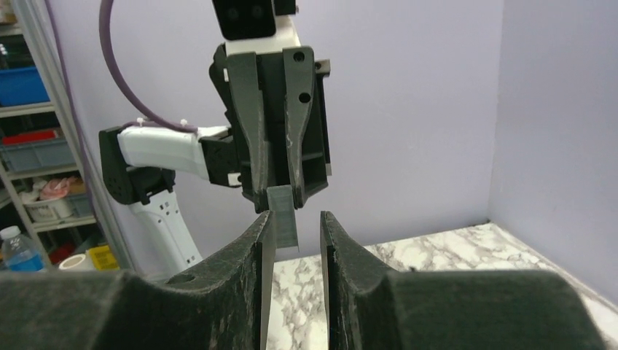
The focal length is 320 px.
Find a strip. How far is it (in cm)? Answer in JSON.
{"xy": [284, 221], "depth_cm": 16.1}
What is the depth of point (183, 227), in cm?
54.3
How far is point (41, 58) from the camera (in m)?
0.623
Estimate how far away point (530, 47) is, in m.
0.705
